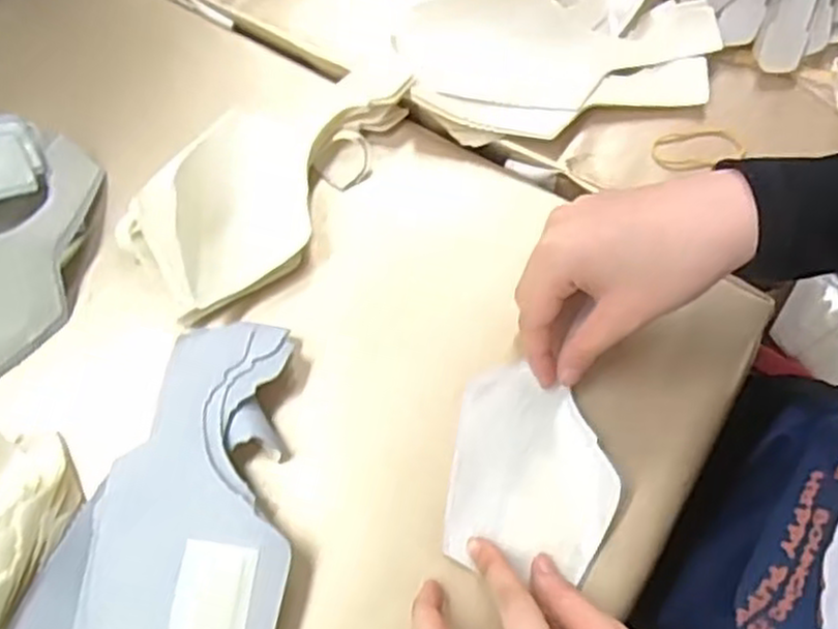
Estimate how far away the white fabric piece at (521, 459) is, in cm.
40.4
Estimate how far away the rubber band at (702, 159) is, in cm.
47.0
